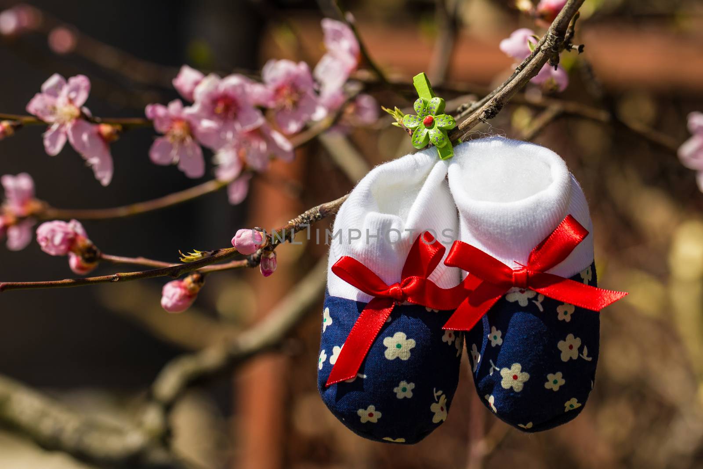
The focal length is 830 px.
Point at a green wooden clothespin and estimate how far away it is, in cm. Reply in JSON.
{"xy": [429, 119], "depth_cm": 29.1}
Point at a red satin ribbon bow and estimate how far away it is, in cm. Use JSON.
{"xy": [526, 277], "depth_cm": 28.1}
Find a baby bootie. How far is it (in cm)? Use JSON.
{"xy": [392, 303], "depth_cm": 29.0}
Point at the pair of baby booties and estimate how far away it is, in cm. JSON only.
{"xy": [505, 337], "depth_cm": 28.6}
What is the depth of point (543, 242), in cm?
28.4
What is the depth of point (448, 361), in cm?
29.3
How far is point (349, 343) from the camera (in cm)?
28.8
